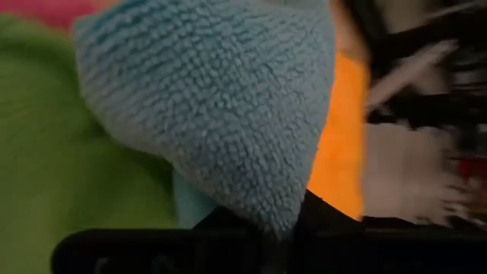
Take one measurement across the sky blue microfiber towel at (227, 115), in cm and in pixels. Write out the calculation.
Physical span ≈ 7.2 cm
Edge pixels: (89, 107), (324, 122)
Span in the image = √((324 - 89)² + (122 - 107)²) = 235 px
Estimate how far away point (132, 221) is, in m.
0.11
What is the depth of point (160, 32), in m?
0.06
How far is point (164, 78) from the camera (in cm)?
6.7
